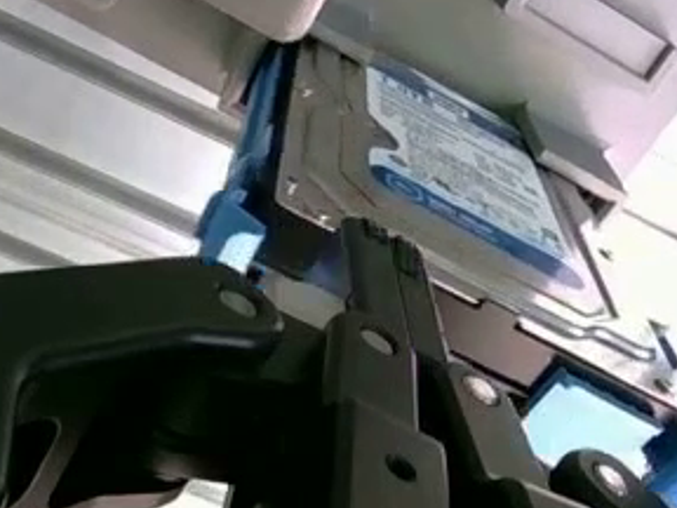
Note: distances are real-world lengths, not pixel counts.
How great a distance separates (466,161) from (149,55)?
12.2 centimetres

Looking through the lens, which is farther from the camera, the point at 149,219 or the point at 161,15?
the point at 149,219

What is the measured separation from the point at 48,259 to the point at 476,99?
0.562 ft

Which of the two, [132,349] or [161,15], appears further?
[161,15]

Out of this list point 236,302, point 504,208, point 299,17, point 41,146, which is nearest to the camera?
point 236,302

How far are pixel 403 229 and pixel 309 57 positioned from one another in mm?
86

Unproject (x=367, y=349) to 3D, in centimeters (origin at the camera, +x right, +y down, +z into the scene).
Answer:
(0.4, 1.2, 11.7)

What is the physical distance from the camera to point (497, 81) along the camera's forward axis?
31.6cm

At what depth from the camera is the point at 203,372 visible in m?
0.106

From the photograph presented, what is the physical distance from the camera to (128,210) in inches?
13.68

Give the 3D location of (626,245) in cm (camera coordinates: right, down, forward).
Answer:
(10.7, -0.3, 35.3)

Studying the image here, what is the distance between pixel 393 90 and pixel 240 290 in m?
0.167

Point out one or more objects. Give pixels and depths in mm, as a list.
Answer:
- disk [457, 165]: 247 mm

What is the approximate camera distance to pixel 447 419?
117 millimetres

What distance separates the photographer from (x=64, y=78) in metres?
0.324

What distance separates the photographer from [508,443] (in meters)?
0.115

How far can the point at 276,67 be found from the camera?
0.862 feet

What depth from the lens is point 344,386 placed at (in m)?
0.105
